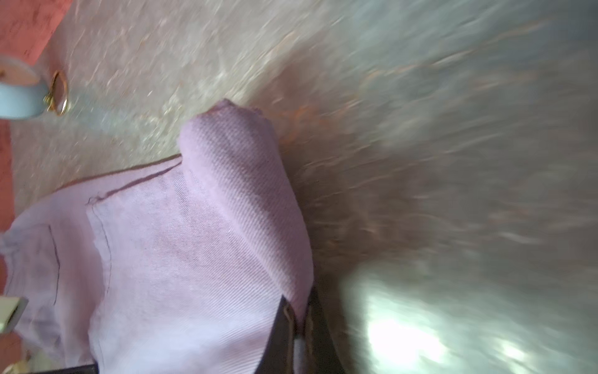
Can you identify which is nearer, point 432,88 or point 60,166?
point 432,88

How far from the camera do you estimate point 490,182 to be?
0.315 feet

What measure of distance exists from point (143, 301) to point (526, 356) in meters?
0.231

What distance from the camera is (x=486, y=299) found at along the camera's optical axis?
96mm

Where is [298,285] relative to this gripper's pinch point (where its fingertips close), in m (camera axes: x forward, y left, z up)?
(-0.010, -0.002, 0.012)

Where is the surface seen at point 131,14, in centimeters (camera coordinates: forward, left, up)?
(24.4, 19.0, 18.2)

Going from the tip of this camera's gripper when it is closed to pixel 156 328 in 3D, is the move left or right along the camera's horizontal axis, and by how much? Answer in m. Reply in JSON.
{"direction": "left", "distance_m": 0.100}

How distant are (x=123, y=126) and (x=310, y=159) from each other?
249 millimetres

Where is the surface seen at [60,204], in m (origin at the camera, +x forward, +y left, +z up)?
(0.323, 0.361, -0.033)

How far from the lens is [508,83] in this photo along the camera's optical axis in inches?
3.66

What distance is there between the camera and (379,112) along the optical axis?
0.118 meters

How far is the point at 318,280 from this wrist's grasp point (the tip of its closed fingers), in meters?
0.044

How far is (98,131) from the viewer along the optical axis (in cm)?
28.4

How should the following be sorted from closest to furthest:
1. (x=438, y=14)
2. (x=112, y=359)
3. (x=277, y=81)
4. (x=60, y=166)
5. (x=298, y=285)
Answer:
(x=298, y=285) < (x=438, y=14) < (x=277, y=81) < (x=112, y=359) < (x=60, y=166)

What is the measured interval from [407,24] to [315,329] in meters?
0.141

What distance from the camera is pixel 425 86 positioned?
0.353 feet

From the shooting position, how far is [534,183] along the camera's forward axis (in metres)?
0.089

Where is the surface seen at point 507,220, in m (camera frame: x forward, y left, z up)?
(0.093, -0.094, -0.016)

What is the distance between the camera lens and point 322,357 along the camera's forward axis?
0.060 m

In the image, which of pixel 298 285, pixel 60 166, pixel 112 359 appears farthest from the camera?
pixel 60 166

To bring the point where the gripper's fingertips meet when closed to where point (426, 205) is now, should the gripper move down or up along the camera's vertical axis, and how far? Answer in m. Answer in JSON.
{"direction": "up", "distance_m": 0.039}

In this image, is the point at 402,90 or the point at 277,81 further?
the point at 277,81

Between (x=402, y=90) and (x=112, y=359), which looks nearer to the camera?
(x=402, y=90)

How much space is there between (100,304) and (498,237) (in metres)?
0.334

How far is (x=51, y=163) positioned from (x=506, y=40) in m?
0.596

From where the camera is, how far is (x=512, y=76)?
92mm

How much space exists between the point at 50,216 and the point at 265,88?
430mm
